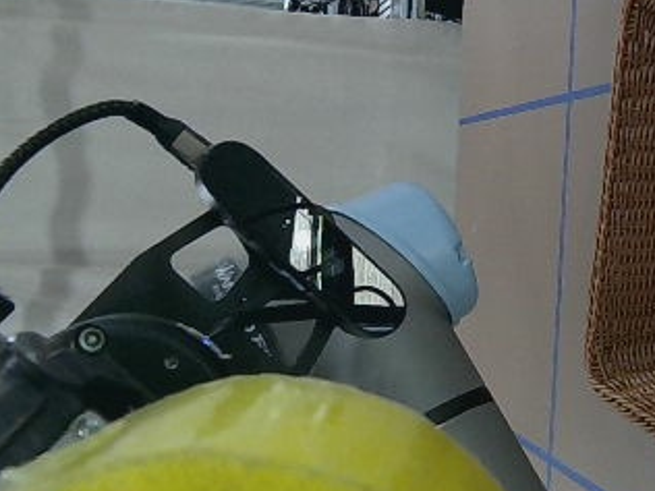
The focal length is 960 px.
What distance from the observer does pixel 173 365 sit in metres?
0.30

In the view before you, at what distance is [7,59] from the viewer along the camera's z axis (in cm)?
188.4

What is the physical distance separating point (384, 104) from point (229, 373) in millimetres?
1698

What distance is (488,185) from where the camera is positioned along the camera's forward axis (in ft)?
4.19

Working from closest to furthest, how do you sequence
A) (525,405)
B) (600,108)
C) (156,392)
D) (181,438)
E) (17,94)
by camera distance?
(181,438) < (156,392) < (600,108) < (525,405) < (17,94)

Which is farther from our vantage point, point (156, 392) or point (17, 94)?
point (17, 94)

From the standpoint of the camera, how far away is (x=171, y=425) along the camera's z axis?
126 millimetres

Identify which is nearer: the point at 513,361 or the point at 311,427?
the point at 311,427

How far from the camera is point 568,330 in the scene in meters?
1.00

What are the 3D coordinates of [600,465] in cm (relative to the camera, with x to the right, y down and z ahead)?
(26.8, 21.8, 92.1)

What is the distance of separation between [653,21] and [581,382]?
0.39 meters

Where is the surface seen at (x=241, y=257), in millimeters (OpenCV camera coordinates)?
(-30, 4, 342)

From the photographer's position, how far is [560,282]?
102.6cm

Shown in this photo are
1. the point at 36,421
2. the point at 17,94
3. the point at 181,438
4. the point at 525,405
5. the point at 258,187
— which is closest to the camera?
the point at 181,438

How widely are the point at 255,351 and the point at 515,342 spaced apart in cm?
86.1

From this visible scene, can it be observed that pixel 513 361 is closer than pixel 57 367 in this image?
No

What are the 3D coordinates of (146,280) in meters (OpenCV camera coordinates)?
(-0.061, 0.012, 0.337)

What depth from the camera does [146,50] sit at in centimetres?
191.1

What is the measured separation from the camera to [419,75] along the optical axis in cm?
198.5

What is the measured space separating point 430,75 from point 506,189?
0.83m

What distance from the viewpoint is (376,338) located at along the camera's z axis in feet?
1.17

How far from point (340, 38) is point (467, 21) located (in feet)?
1.97
